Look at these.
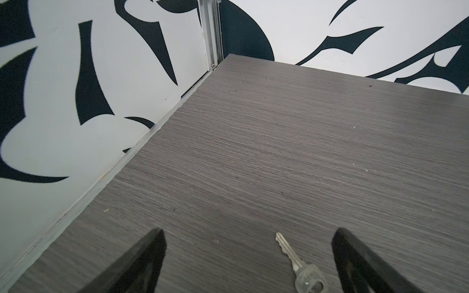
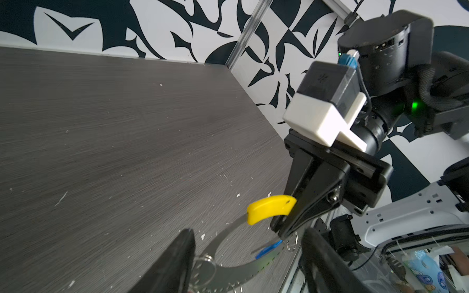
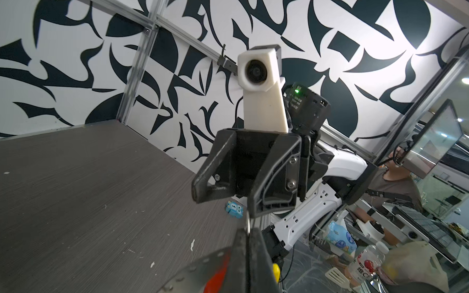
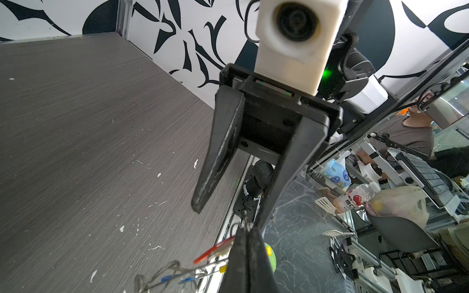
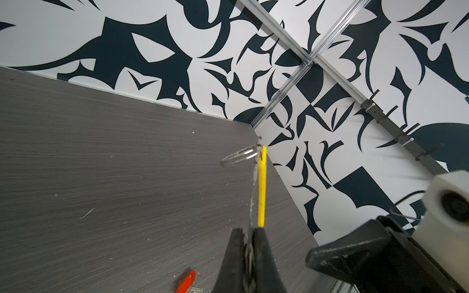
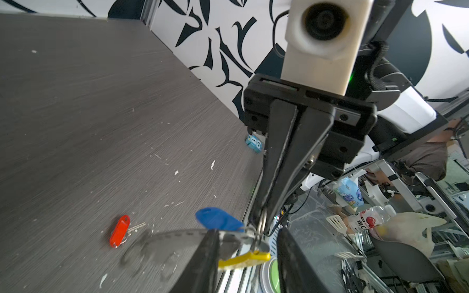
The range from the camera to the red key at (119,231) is 317 mm.
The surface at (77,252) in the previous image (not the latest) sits 303 mm from the camera.
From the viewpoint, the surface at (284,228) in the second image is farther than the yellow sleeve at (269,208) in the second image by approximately 29 mm.
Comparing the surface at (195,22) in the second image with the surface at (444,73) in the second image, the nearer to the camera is the surface at (444,73) in the second image.
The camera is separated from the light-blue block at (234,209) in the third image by 706 mm.
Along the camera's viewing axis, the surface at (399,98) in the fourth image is 551 mm out.
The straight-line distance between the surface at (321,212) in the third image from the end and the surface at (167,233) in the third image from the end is 595 mm.
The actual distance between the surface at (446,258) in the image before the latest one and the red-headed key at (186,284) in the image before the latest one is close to 371 mm.
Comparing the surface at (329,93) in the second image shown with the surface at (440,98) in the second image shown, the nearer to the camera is the surface at (329,93) in the second image shown.
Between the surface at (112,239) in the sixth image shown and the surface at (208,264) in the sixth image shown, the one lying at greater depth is the surface at (112,239) in the sixth image shown.
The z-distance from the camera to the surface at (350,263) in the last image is 633 mm.
